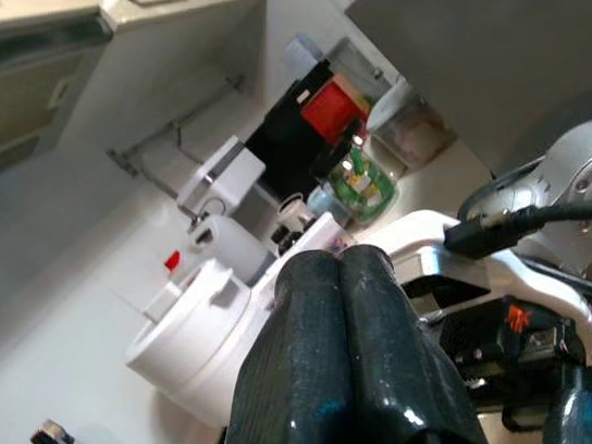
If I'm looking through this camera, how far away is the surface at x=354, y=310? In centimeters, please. 7.0 cm.
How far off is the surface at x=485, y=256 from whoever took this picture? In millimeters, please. Its depth is about 160 mm.
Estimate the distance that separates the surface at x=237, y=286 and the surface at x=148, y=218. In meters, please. My estimate is 0.366 m.
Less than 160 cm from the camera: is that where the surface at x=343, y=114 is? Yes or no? yes
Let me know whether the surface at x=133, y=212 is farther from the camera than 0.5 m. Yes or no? yes
